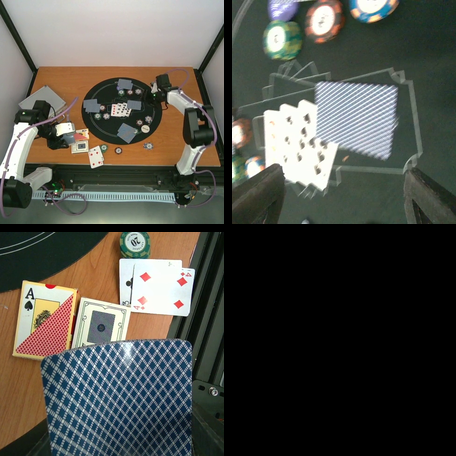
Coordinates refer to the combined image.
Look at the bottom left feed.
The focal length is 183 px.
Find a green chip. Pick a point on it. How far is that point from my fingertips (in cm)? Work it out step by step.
Where the fingertips would meet: at (130, 410), depth ≈ 9.5 cm
Green chip: at (135, 243), depth ≈ 23.1 cm
Forward = object depth - fingertip depth = 23.1 - 9.5 = 13.6 cm
Right of the fingertips ≈ 0.7 cm
Down from the fingertips ≈ -16.3 cm
Total distance = √(forward² + right² + down²) = √(13.6² + 0.7² + (-16.3)²) = 21.2 cm
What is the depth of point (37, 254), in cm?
23.4
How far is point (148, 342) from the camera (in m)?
0.068
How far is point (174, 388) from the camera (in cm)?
7.3
